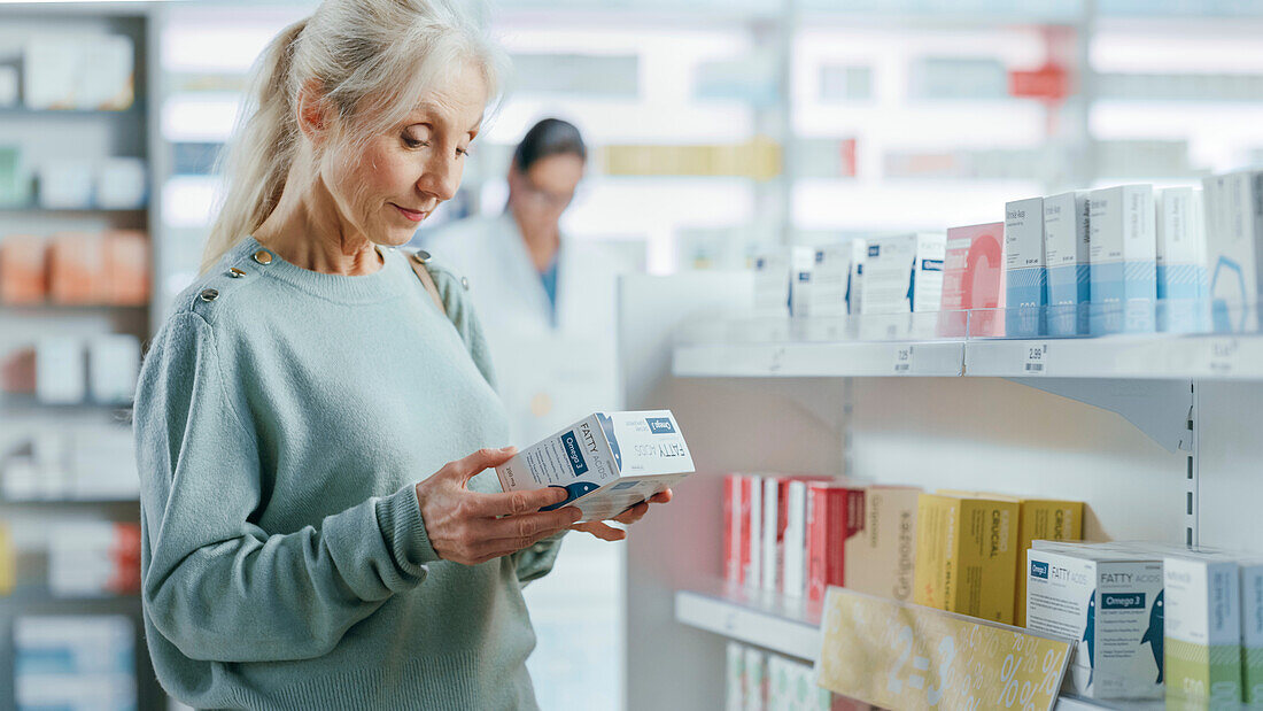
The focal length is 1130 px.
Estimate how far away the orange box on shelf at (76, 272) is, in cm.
445.3
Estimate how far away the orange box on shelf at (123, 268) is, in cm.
446.9
